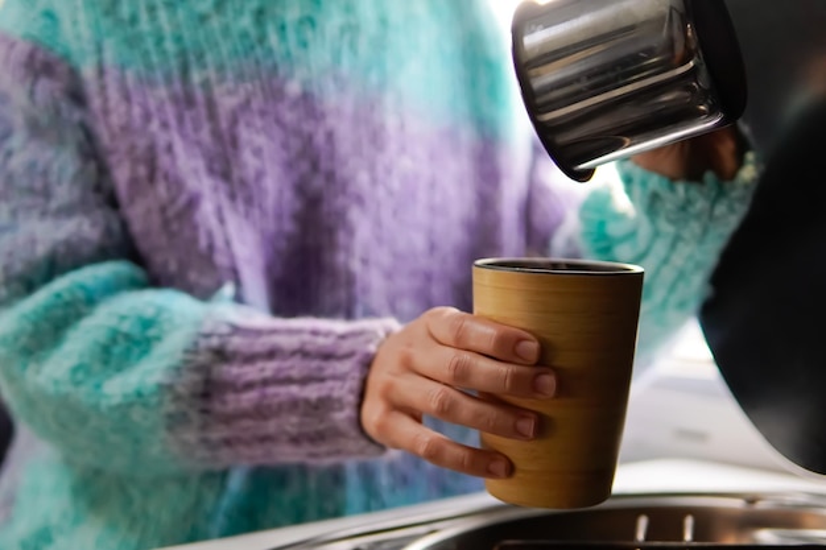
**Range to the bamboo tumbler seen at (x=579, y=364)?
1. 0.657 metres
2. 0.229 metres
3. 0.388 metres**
1

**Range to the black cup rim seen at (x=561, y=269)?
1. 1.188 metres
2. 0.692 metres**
2

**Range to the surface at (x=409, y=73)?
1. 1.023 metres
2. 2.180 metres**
1

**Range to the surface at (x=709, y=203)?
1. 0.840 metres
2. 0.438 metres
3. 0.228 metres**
1

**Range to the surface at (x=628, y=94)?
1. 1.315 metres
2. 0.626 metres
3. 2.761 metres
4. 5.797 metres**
2

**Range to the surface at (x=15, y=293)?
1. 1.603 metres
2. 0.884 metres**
2

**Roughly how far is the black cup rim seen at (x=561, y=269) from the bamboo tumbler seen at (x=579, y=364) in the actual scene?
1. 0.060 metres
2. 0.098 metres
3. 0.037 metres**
1

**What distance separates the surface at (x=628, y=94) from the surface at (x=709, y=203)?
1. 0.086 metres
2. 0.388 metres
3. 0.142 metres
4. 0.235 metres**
4

